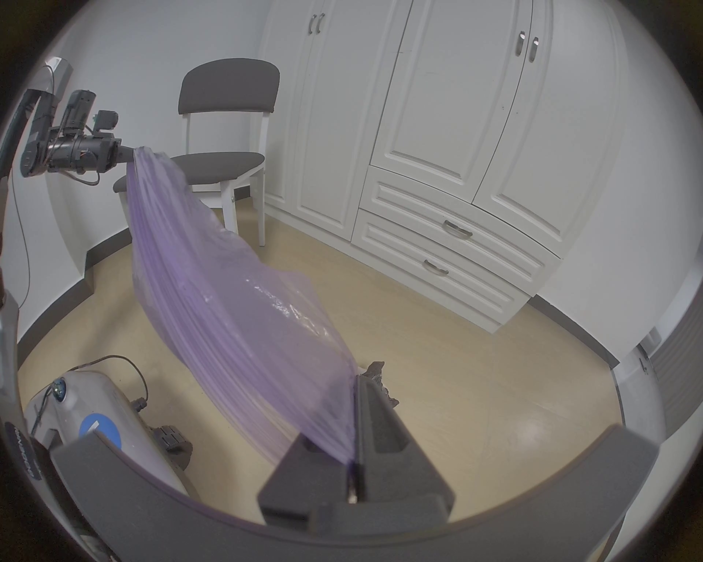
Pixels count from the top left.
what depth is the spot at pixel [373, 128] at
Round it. That's 58 centimetres.
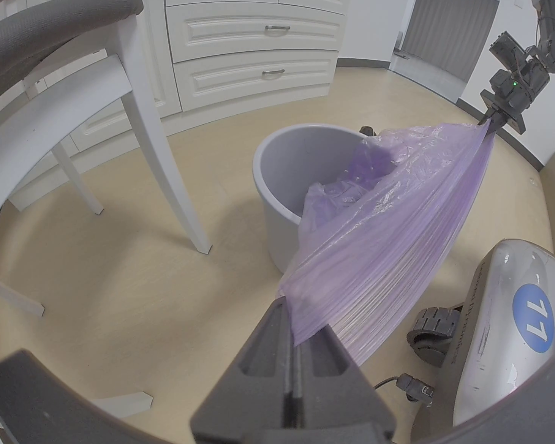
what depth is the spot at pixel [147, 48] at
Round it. That's 39 centimetres.
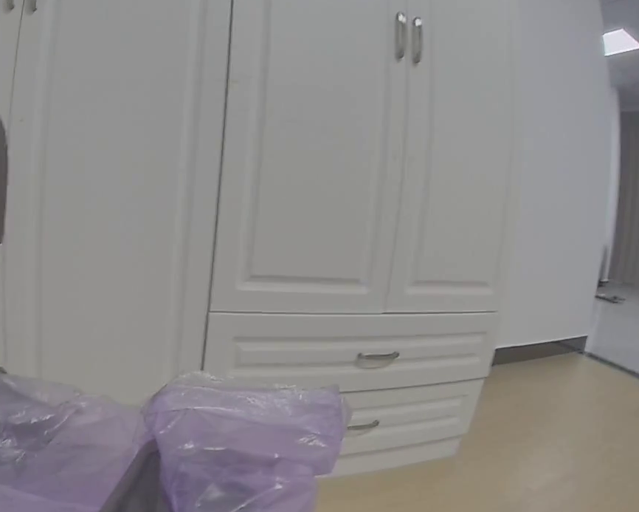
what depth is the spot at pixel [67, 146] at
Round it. That's 55 centimetres.
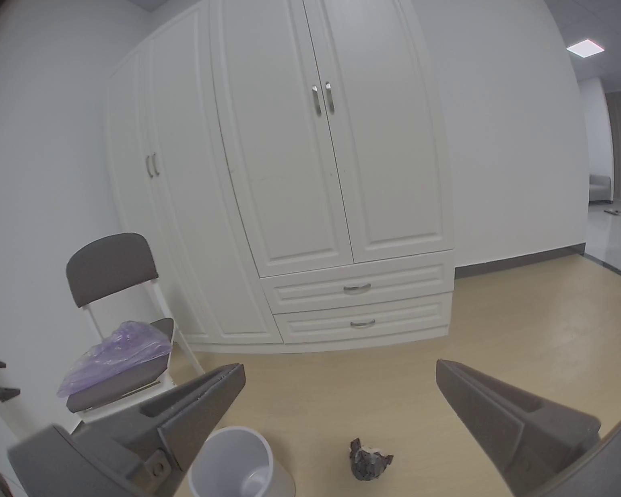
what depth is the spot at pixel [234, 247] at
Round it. That's 86 centimetres.
